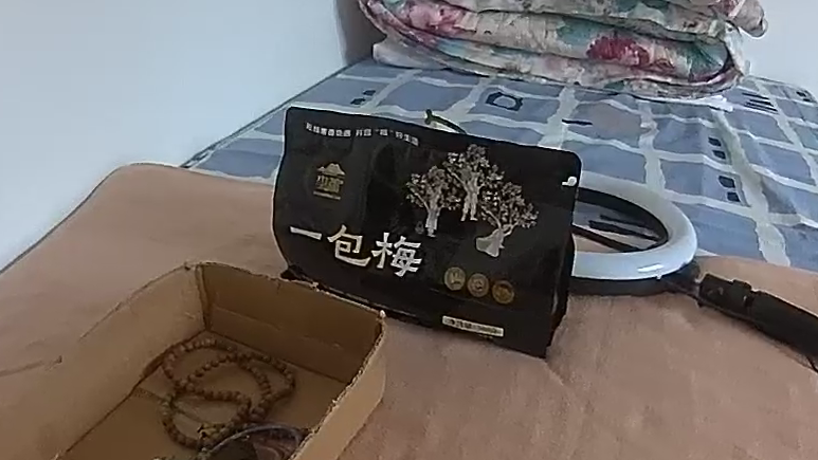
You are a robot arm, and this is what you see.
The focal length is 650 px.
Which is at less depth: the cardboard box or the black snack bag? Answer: the cardboard box
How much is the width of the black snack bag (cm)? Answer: roughly 14.5cm
